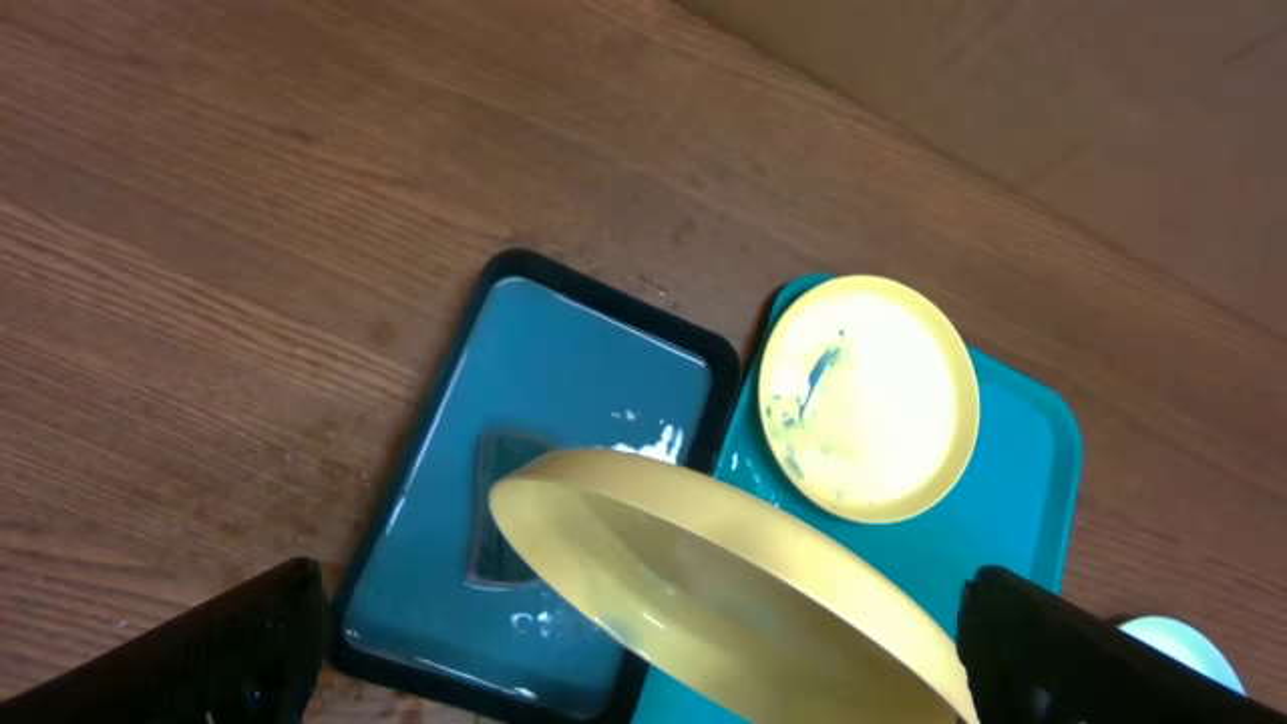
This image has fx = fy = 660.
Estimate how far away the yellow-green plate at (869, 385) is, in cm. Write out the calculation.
Real size ≈ 18.9 cm
Edge pixels: (868, 276), (868, 521)
Apparent size = 521 − 276 = 245 px
Depth = focal length × real size ÷ apparent size = 660 × 18.9 ÷ 245 = 50.9 cm
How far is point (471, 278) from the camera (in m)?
0.455
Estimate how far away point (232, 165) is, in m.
0.427
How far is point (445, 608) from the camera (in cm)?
40.1
